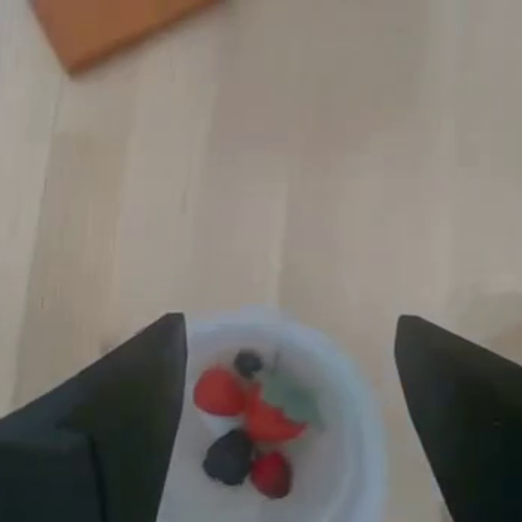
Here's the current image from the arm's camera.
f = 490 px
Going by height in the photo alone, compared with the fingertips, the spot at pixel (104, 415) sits lower.
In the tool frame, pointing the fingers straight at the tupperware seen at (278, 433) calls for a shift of 0.006 m to the right and 0.093 m down.
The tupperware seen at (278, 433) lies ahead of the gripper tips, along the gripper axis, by 0.084 m.
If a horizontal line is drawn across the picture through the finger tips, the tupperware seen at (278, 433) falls below it.
